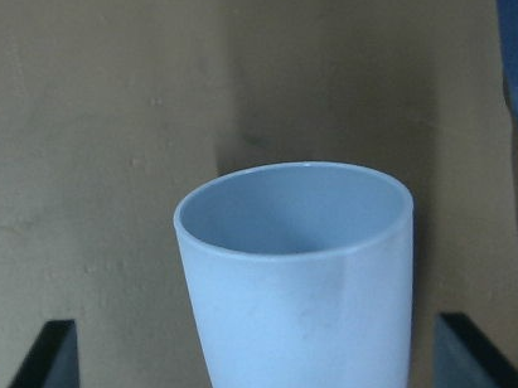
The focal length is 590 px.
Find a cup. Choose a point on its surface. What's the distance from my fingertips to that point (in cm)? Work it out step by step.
Where the fingertips would meet: at (251, 329), depth ≈ 16.0 cm
Cup: at (300, 294), depth ≈ 16.7 cm
Ahead = object depth - fingertip depth = 16.7 - 16.0 = 0.7 cm
Right of the fingertips ≈ 1.4 cm
Down from the fingertips ≈ -0.8 cm
Distance = √(ahead² + right² + down²) = √(0.7² + 1.4² + (-0.8)²) = 1.8 cm
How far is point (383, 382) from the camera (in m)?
0.18
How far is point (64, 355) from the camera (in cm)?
13.4
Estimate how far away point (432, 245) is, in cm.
24.2
